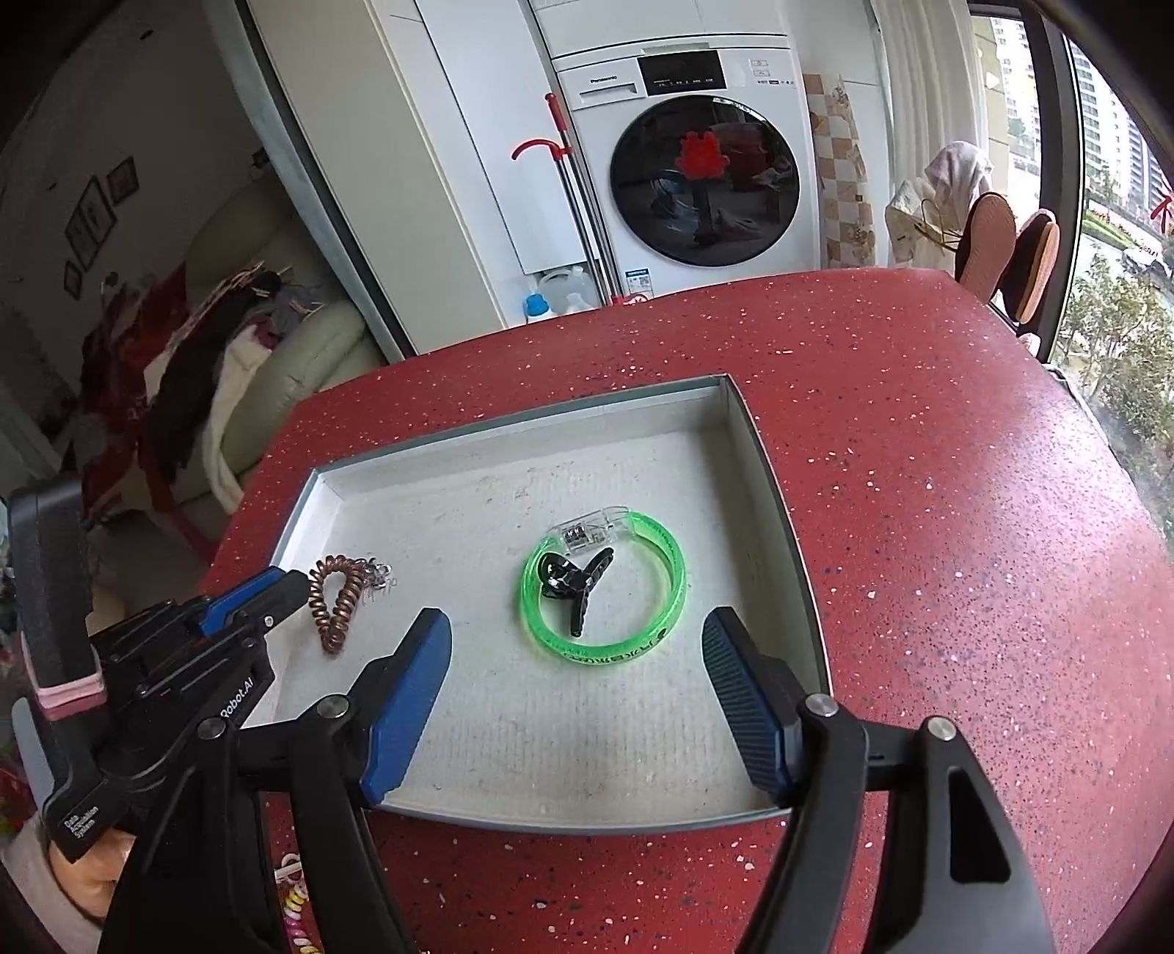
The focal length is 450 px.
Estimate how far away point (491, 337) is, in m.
0.415
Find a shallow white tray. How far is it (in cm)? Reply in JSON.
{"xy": [532, 740], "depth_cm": 17.1}
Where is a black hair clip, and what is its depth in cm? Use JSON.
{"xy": [564, 581], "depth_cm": 19.7}
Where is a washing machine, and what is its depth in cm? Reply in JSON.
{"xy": [695, 130], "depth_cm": 79.3}
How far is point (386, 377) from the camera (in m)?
0.437
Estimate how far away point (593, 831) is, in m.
0.116
